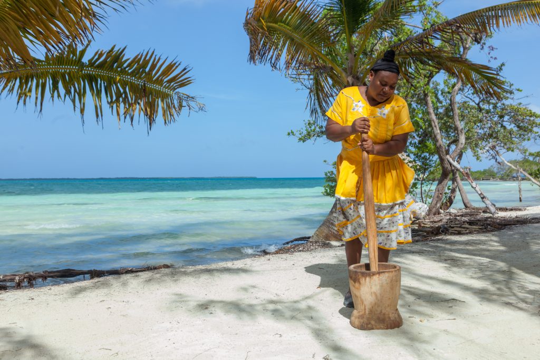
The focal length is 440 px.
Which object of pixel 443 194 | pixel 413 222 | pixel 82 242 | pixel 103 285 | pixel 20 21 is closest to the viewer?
pixel 20 21

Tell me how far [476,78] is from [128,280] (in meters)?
5.37

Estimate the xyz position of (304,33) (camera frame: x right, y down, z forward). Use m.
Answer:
(0.51, -2.15, 6.40)

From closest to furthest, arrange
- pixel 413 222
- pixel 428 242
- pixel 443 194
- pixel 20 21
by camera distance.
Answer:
pixel 20 21 → pixel 428 242 → pixel 413 222 → pixel 443 194

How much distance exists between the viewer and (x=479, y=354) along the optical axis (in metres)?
2.23

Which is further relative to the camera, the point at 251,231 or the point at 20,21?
the point at 251,231

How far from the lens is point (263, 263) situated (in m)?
4.70

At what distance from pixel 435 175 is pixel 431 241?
679 cm

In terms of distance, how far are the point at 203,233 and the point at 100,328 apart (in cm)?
774

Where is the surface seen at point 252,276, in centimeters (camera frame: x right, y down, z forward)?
(-15, 87, 394)

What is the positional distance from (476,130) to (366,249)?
8.01 meters

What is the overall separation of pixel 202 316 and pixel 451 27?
533 cm

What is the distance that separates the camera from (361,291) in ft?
8.34

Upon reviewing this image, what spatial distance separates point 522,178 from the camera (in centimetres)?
2116

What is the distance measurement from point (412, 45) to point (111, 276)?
5.12 m

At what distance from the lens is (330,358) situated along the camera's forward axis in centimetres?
223

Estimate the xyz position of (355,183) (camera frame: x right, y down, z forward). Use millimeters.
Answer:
(556, 21, 2854)

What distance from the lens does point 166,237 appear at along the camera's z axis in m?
9.82

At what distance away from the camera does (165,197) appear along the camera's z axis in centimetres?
2866

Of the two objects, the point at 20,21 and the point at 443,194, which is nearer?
the point at 20,21

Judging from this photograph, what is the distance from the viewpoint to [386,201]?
284 centimetres

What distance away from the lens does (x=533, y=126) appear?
11.3 metres

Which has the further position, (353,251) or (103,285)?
(103,285)
